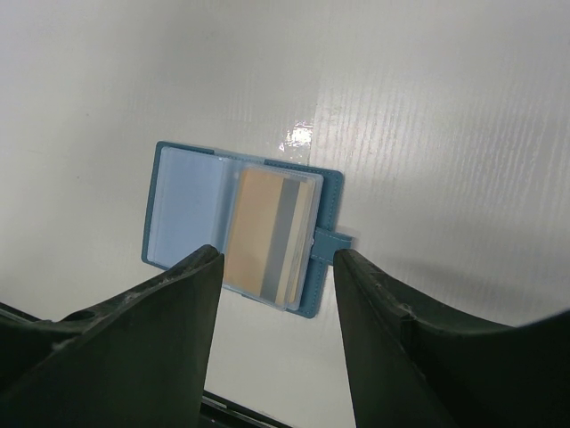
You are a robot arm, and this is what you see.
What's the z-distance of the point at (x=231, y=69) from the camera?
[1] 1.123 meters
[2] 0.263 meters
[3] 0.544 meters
[2]
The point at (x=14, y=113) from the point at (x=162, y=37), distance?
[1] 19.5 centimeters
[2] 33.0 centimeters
[1]
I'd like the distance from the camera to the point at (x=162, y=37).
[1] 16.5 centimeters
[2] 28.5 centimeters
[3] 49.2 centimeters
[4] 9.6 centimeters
[2]
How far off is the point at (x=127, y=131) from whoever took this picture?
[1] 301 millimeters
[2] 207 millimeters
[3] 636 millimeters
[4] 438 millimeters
[1]
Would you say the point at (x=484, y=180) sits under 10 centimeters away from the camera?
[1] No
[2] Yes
[1]
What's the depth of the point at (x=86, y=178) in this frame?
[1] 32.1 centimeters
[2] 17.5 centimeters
[1]
